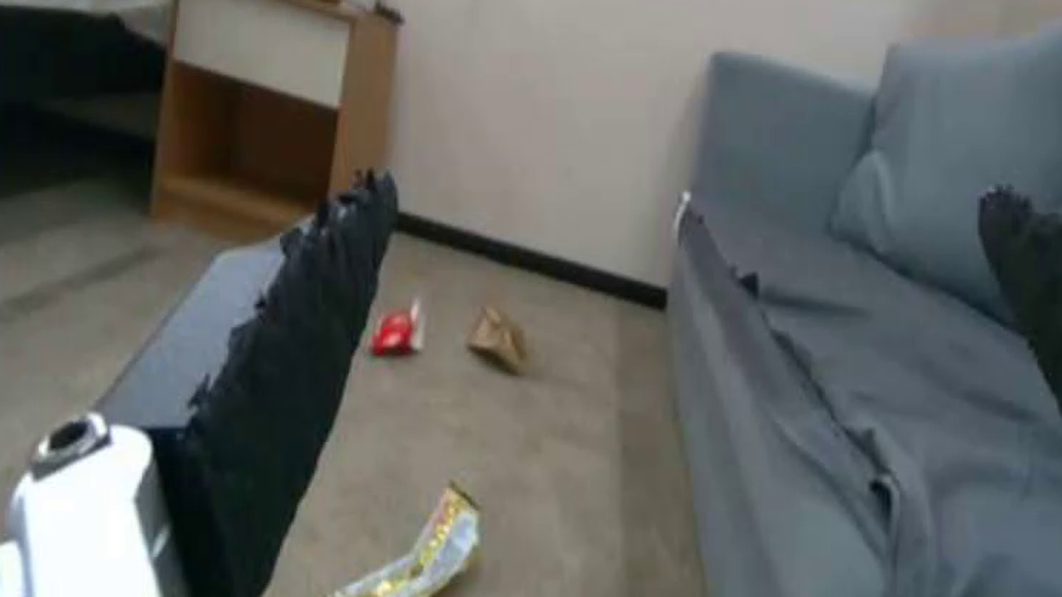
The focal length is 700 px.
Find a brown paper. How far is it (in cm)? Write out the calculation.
Position in the image: (497, 339)
Edges: (476, 324), (527, 355)
Apparent size = sqrt((527 - 476)**2 + (355 - 324)**2) = 60 px
Real size ~ 12.4 cm
Distance = focal length * real size / apparent size = 700 * 12.4 / 60 = 144.7 cm
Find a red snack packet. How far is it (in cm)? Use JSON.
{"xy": [402, 327], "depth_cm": 132.6}
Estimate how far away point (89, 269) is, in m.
1.271
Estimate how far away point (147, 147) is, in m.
1.932
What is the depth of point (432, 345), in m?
1.404
